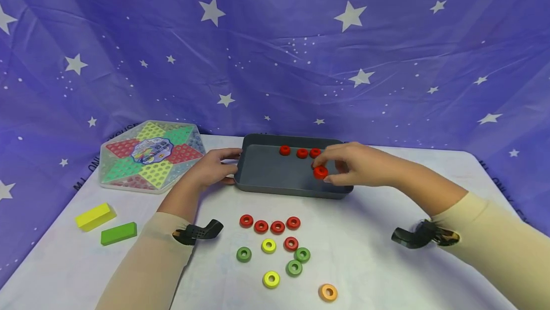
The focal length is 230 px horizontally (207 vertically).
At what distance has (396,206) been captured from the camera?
0.531 metres

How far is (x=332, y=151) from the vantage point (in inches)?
15.84

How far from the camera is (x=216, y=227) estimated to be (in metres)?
0.405

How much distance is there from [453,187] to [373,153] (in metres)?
0.115

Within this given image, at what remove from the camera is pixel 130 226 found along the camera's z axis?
0.439 metres

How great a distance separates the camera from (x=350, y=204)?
53.2 cm

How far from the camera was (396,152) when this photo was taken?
0.658 metres

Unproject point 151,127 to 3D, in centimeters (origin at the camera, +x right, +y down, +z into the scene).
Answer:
(-36.2, -8.8, 65.0)

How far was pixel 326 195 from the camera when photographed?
538 millimetres

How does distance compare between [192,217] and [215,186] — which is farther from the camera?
[215,186]

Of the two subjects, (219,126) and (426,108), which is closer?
(426,108)

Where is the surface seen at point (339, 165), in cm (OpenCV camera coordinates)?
(12.4, 2.2, 44.6)

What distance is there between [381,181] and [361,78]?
0.248 m

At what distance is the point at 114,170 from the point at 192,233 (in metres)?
0.312

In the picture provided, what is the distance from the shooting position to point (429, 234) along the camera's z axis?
34.4 cm

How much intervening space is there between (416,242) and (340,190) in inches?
8.04

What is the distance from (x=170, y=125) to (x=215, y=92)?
0.217 m

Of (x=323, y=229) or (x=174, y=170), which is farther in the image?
(x=174, y=170)

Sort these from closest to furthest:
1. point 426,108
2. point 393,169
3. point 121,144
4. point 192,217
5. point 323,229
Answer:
point 393,169 → point 192,217 → point 323,229 → point 426,108 → point 121,144

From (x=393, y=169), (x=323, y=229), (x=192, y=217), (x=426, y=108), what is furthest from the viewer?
(x=426, y=108)

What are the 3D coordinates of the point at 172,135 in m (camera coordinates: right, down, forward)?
(-0.298, -0.062, 0.646)

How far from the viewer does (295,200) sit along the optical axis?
524 mm

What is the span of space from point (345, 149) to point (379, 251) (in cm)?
24.1
